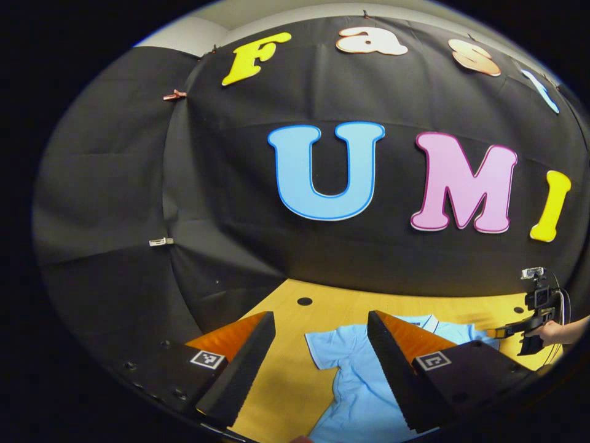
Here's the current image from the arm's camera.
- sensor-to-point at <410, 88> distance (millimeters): 366
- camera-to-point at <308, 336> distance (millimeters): 453
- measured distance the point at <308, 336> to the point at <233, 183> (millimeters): 623
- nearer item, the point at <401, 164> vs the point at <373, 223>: point at <401, 164>
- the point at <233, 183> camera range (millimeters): 695
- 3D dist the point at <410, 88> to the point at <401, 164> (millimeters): 279
